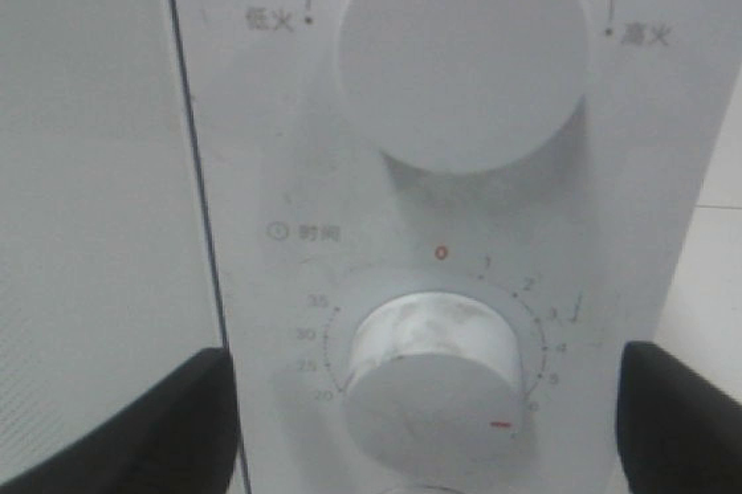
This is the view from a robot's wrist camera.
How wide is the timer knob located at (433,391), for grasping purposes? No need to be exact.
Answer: That'd be about 0.03 metres.
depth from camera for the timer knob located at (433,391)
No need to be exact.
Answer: The depth is 0.13 metres.
